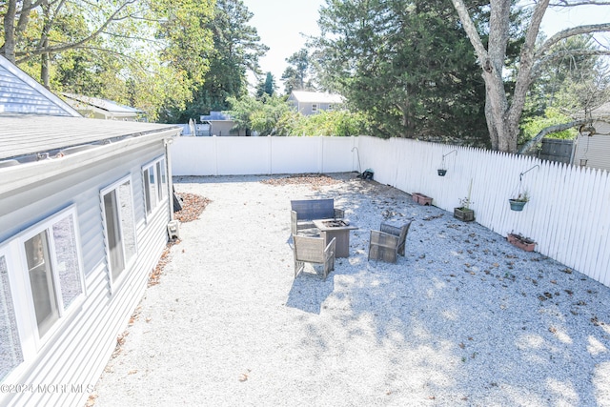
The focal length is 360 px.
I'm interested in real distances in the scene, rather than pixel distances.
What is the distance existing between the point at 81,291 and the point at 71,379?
0.81m

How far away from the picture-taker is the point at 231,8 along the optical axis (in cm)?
4112

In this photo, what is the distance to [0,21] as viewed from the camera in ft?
38.3

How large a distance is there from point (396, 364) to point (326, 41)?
13.1 metres

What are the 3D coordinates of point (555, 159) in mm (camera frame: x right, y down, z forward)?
(9908, -1736, 14195)

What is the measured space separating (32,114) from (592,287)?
1001 centimetres

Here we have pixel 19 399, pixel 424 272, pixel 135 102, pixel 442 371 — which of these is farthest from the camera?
pixel 135 102

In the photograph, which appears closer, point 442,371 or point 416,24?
point 442,371

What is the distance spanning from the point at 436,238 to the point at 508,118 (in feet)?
12.8

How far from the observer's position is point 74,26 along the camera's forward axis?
1202 cm

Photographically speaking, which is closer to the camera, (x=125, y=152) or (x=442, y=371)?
(x=442, y=371)

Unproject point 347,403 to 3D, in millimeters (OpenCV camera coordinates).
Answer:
(434, 2049, 3670)

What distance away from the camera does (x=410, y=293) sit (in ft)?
19.6

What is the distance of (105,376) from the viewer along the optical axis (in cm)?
400

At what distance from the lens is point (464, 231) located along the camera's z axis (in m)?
9.16

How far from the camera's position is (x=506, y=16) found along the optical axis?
9094 millimetres

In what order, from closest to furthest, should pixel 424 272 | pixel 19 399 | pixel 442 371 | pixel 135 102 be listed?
1. pixel 19 399
2. pixel 442 371
3. pixel 424 272
4. pixel 135 102

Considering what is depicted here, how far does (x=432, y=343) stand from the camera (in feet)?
15.3

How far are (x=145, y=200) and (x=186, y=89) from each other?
28.4 feet

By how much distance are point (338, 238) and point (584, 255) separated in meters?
4.52

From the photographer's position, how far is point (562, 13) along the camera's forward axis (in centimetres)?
870

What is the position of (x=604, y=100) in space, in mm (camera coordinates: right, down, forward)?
(7408, -2544, 8859)

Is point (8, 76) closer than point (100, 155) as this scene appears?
No
